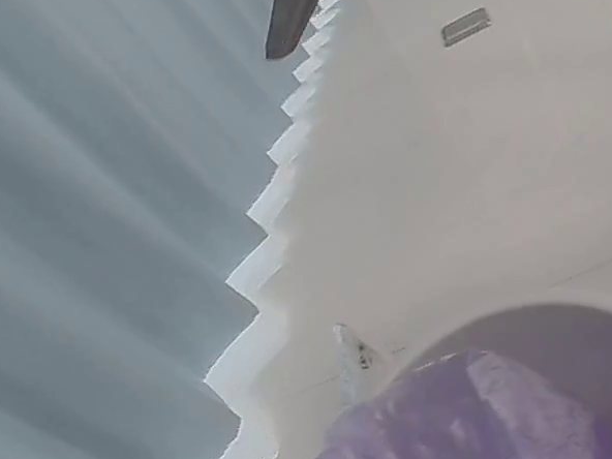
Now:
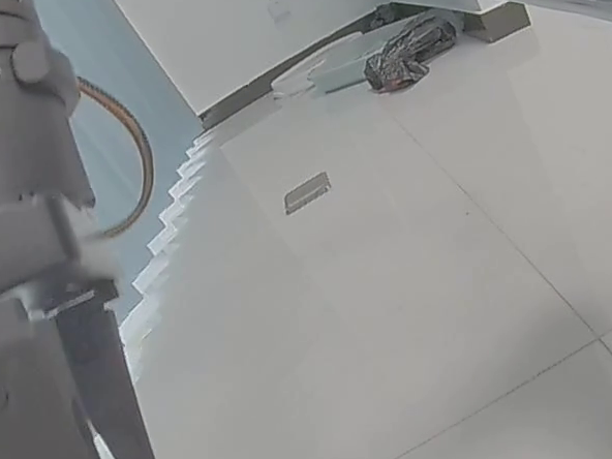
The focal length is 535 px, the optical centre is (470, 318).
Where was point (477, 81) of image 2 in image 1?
out of view
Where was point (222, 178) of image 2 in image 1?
[362, 13]
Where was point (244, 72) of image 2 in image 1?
out of view
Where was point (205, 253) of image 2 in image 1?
[356, 81]
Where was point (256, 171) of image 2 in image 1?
[404, 4]
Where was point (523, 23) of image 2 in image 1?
out of view
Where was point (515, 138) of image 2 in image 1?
out of view
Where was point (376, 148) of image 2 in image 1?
out of view
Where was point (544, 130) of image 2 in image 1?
out of view
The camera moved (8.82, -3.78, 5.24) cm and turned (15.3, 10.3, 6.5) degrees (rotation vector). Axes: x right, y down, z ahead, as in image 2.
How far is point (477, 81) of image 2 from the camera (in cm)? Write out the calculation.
Same point in image 1: out of view, so can't triangulate
Depth by eye ≈ 124.1 cm
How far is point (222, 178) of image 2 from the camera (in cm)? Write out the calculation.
Same point in image 1: (362, 13)
Lens distortion: too large to triangulate
Depth by eye ≈ 156.8 cm
